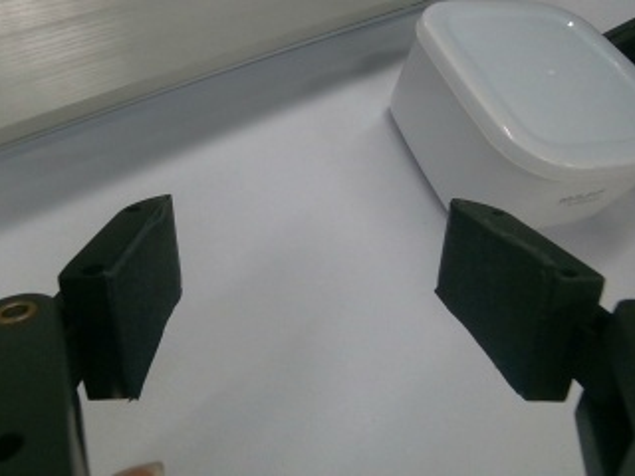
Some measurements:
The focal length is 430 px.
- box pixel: (546, 110)
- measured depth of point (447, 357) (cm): 19.8
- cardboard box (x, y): No cardboard box in view
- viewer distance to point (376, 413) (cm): 17.6
